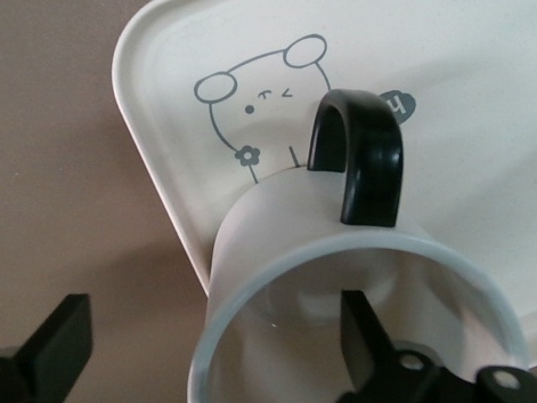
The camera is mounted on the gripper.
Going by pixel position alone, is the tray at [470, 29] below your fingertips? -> No.
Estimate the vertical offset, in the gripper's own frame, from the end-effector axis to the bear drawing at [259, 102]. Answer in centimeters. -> Shift 7.4 cm up.
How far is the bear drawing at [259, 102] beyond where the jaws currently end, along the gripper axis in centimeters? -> The bear drawing at [259, 102]: 3.2 cm.
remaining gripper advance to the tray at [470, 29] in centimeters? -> Estimated 3.2 cm.
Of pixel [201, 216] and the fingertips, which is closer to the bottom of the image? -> The fingertips are closer to the bottom edge than pixel [201, 216].
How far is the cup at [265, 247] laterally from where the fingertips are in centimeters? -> About 1.6 cm right.
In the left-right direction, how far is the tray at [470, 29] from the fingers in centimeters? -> About 10.6 cm right.
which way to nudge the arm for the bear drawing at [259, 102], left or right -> It's right for the bear drawing at [259, 102].
